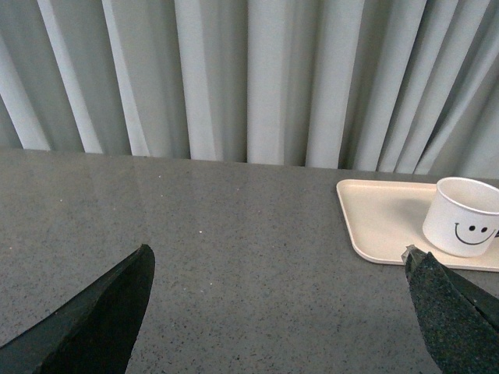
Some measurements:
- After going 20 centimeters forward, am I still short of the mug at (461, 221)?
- yes
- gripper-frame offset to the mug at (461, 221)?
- 27.0 centimeters right / 16.6 centimeters down / 25.0 centimeters forward
